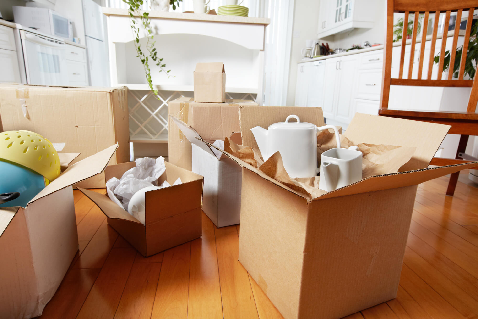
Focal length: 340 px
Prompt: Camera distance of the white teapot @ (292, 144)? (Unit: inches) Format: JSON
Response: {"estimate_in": 28.8}

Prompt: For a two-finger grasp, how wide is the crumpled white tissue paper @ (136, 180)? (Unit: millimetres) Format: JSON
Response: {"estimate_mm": 179}

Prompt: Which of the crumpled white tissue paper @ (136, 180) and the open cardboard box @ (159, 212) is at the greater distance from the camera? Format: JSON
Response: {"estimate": "crumpled white tissue paper"}

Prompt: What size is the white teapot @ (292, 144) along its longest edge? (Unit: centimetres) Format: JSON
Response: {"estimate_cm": 19.7}

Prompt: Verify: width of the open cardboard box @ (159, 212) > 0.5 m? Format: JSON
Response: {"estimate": false}

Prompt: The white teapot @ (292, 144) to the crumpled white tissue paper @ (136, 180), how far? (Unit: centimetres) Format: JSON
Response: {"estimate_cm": 57.4}

